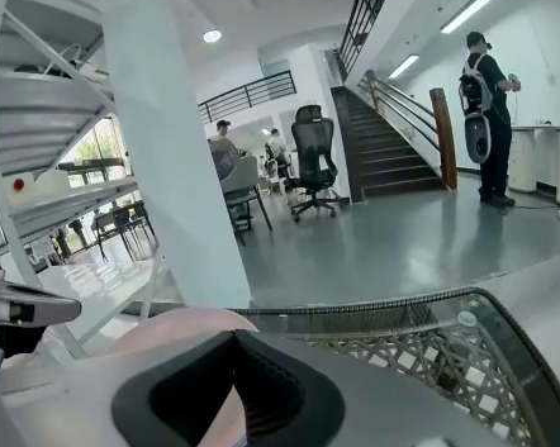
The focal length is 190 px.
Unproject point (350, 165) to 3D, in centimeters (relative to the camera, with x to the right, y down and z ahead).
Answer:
(86.9, -70.8, 232.2)

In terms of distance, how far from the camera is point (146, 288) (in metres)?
0.585

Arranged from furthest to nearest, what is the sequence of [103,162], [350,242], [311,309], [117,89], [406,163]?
[103,162]
[406,163]
[350,242]
[117,89]
[311,309]

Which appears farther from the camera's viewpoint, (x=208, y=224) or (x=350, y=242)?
(x=350, y=242)

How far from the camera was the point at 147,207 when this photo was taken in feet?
1.917

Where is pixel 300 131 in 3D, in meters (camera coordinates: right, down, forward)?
(0.229, -0.916, 1.852)

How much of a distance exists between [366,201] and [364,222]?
669 mm

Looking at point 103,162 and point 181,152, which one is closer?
point 181,152

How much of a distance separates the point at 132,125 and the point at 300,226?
172.1 centimetres

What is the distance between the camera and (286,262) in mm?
1361

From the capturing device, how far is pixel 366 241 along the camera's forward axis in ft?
4.694

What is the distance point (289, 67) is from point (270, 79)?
74.3 centimetres

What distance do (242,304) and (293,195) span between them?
9.183 ft

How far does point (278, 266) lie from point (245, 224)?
1.061m

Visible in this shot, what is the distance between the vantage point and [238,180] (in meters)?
1.638

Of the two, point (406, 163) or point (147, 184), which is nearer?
point (147, 184)

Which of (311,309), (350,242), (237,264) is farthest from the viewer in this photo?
(350,242)

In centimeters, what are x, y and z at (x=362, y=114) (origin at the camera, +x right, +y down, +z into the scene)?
(187.1, -235.1, 389.4)

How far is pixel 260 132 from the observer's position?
232.84 inches

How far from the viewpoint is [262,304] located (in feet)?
3.099

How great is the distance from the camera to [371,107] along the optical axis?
411.0cm

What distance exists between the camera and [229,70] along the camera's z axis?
543.3 cm

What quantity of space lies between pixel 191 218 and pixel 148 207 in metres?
0.169
